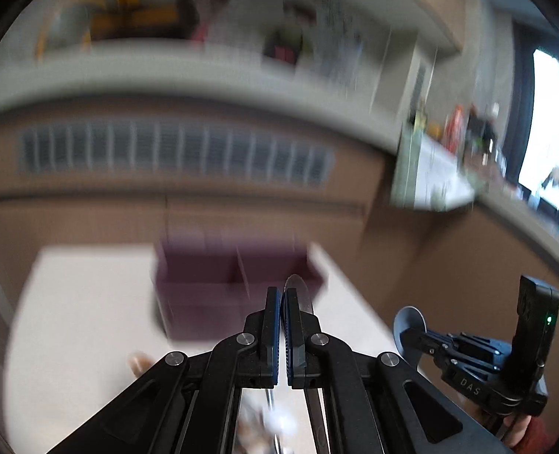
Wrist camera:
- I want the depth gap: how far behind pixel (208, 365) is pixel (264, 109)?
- About 265 mm.
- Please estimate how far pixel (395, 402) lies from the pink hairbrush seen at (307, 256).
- No pink hairbrush visible.
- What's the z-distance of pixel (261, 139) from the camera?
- About 348 mm.
